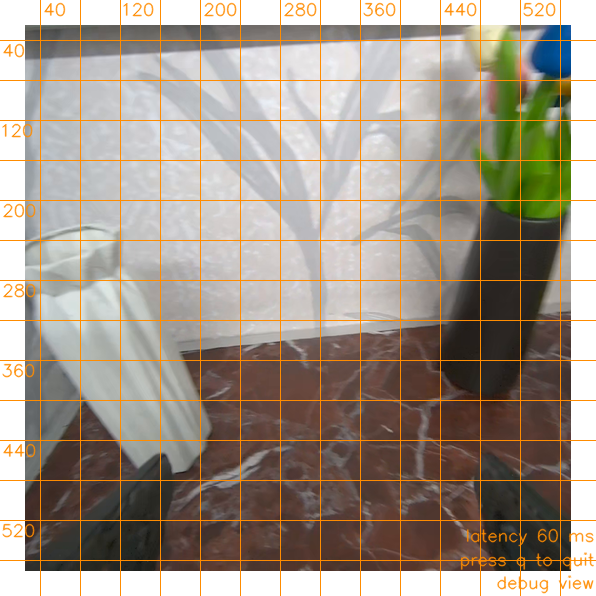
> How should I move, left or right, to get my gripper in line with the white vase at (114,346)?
left
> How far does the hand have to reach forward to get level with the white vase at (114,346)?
0.135 meters
